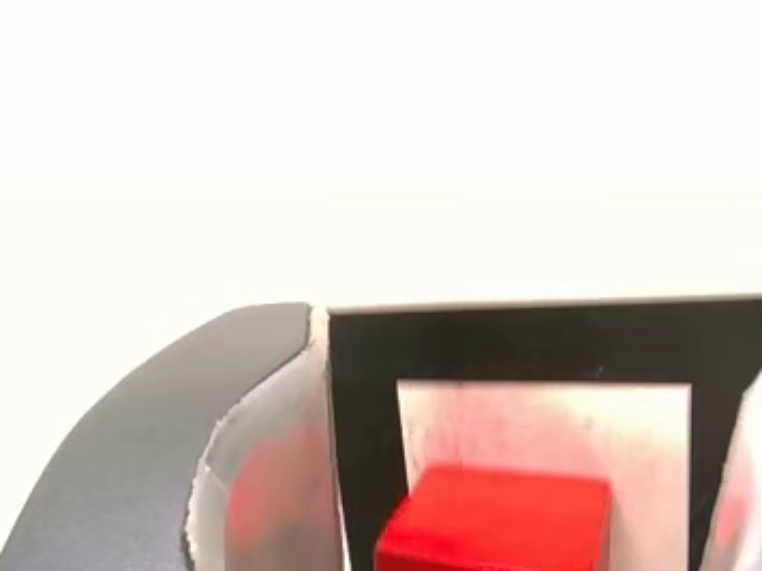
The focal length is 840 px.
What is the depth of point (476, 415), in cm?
18.6
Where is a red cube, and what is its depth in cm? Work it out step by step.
Location: (489, 554)
Edge pixels: (378, 548), (604, 564)
Size in the image = √((604 - 378)² + (564 - 548)²) = 227 px
Physical size ≈ 4.2 cm
Depth = focal length × physical size / size in the image = 840 × 4.2 / 227 = 15.5 cm
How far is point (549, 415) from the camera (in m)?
0.179
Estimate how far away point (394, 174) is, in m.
0.174
